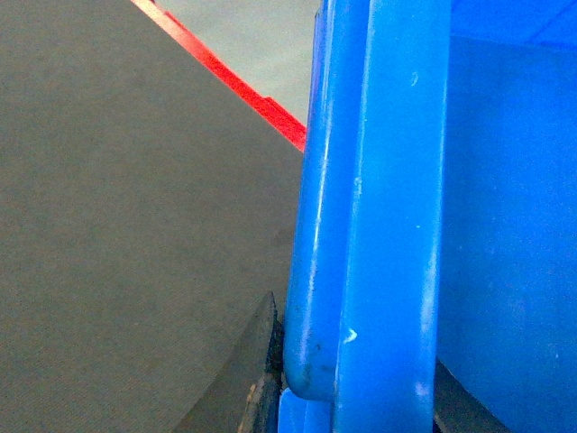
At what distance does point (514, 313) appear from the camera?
22.4cm

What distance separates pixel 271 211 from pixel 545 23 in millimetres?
287

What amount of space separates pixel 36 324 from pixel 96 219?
0.12 m

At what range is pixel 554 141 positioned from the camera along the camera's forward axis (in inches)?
9.70

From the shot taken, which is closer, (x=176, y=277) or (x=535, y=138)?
(x=535, y=138)

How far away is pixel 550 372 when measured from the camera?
0.22 metres

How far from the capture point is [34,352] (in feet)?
1.03

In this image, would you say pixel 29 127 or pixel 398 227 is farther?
pixel 29 127

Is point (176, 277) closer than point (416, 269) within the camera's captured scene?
No

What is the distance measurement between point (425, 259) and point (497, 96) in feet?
0.80

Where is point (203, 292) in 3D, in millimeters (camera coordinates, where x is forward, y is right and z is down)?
(361, -93, 67)

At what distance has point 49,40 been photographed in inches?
22.23

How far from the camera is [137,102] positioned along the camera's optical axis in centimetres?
51.3

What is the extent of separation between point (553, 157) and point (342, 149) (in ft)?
0.79

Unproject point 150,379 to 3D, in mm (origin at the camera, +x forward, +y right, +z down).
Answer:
(315, -128, 134)

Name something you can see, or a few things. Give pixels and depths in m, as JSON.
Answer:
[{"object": "red strip", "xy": [226, 81], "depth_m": 0.537}]

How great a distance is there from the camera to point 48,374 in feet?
1.01

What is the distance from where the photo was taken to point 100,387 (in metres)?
0.31
